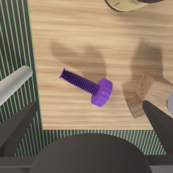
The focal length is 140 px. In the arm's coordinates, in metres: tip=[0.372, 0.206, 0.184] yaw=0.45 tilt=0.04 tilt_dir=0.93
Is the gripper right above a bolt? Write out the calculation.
Bolt: at (91, 87)
Spot straight below the gripper: (87, 67)
Error right in the picture ≈ 0.006 m
Error up in the picture ≈ -0.025 m
Picture right, in the arm's axes = (cos(yaw), sin(yaw)) = (cos(0.45), sin(0.45)) = (0.900, 0.435)
Picture up, in the arm's axes = (-sin(yaw), cos(yaw)) = (-0.435, 0.900)
Move = error right * picture right + error up * picture up = 0.006 * (0.900, 0.435) + (-0.025) * (-0.435, 0.900) = (0.016, -0.020) m
Goal = tip + move = (0.372, 0.206) + (0.016, -0.020) = (0.388, 0.186) m
Length of the move = sqrt(0.016^2 + (-0.020)^2) = 0.026 m
Lined up (within 0.02 m)? 0.026 >= 0.02, so no
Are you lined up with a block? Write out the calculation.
Block: at (135, 106)
Spot straight below the gripper: (87, 67)
Error right in the picture ≈ 0.085 m
Error up in the picture ≈ -0.066 m
Picture right, in the arm's axes = (cos(yaw), sin(yaw)) = (cos(0.45), sin(0.45)) = (0.900, 0.435)
Picture up, in the arm's axes = (-sin(yaw), cos(yaw)) = (-0.435, 0.900)
Move = error right * picture right + error up * picture up = 0.085 * (0.900, 0.435) + (-0.066) * (-0.435, 0.900) = (0.105, -0.022) m
Goal = tip + move = (0.372, 0.206) + (0.105, -0.022) = (0.477, 0.184) m
Length of the move = sqrt(0.105^2 + (-0.022)^2) = 0.107 m
Lined up (within 0.02 m)? 0.107 >= 0.02, so no
